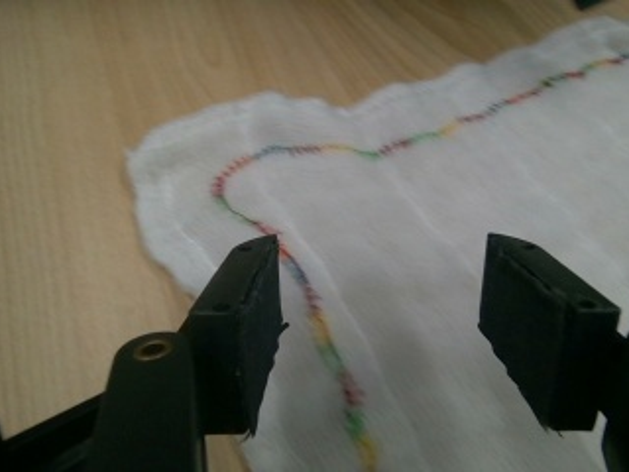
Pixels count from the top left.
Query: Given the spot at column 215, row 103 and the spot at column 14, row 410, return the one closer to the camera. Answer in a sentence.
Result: The spot at column 14, row 410 is nearer.
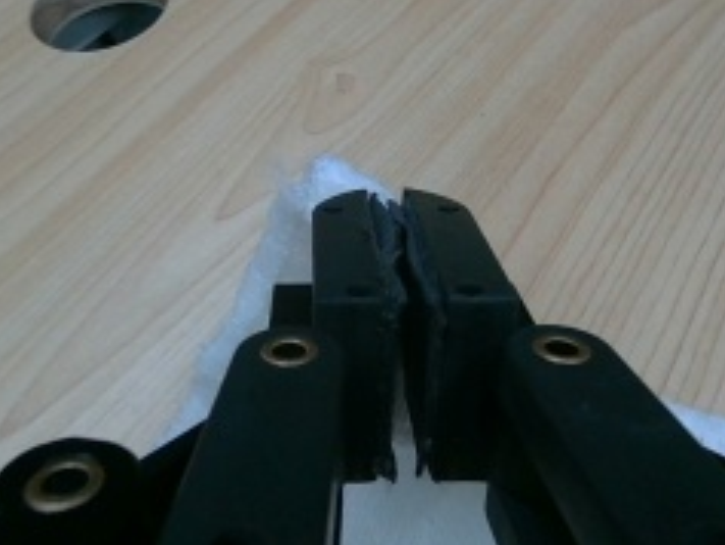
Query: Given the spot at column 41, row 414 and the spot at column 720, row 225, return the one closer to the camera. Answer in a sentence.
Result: The spot at column 41, row 414 is nearer.
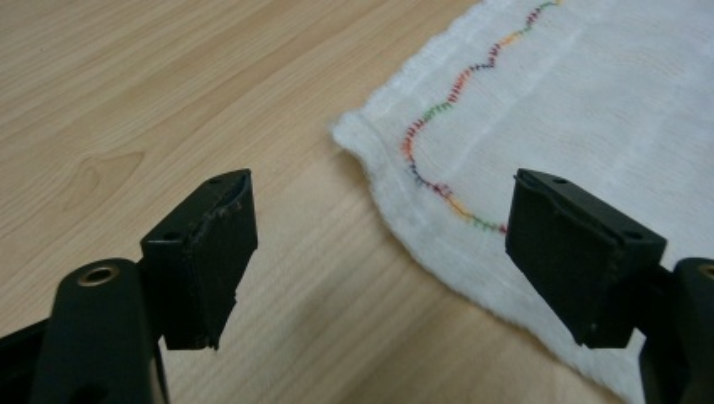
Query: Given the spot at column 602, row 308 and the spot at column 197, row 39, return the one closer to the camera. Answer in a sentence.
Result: The spot at column 602, row 308 is nearer.
